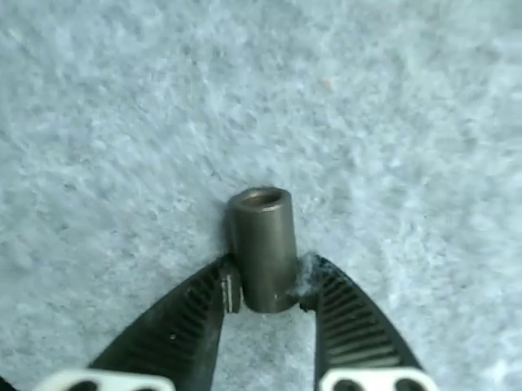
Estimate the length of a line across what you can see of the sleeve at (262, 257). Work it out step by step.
Physical size ~ 3.8 cm
Edge pixels: (255, 187), (269, 312)
Apparent size = sqrt((269 - 255)**2 + (312 - 187)**2) = 126 px
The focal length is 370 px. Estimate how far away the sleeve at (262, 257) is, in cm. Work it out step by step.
Depth = focal length * physical size / apparent size = 370 * 3.8 / 126 = 11.2 cm
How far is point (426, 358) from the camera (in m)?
0.134
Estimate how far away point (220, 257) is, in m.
0.116
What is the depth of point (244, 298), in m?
0.114
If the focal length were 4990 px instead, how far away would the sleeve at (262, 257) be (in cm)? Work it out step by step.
Depth = focal length * physical size / apparent size = 4990 * 3.8 / 126 = 150.5 cm
